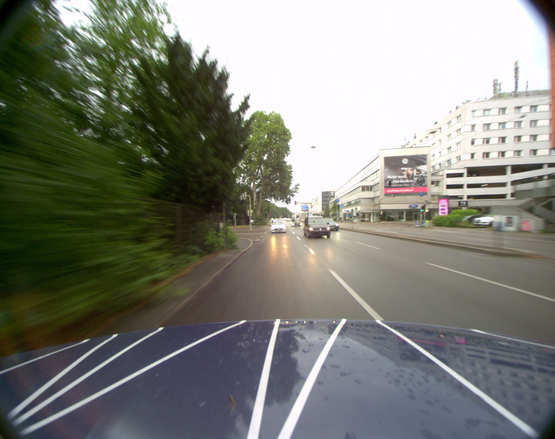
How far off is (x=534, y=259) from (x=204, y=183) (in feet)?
37.5

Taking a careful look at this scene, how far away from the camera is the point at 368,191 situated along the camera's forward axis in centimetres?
5547

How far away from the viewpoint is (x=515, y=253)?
7328mm

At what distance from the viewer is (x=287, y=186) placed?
4580cm

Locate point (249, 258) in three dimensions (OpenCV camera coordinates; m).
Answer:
(-1.32, 1.66, 8.82)

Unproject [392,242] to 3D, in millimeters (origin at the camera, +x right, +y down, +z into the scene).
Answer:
(7024, 1276, 12010)

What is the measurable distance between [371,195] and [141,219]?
194ft

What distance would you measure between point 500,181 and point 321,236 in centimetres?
5683

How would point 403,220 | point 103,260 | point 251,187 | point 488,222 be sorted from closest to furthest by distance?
point 103,260 < point 488,222 < point 251,187 < point 403,220

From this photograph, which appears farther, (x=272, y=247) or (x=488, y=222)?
(x=488, y=222)

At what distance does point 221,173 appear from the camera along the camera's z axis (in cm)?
658

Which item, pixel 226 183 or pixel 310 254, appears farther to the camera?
pixel 310 254

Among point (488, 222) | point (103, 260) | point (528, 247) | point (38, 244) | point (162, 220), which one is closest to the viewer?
point (38, 244)

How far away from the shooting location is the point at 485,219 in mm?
23456

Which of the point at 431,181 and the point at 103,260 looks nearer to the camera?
the point at 103,260

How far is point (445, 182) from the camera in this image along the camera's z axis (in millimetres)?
47684

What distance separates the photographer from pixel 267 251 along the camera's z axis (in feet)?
34.2

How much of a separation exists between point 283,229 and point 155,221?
18538 mm

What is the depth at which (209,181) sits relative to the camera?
730cm

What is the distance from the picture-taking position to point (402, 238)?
12.8m

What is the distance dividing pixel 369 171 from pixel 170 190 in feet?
211

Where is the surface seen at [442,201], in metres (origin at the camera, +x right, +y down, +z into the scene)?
(26.80, -3.34, 31.88)

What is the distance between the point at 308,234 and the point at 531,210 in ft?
76.8
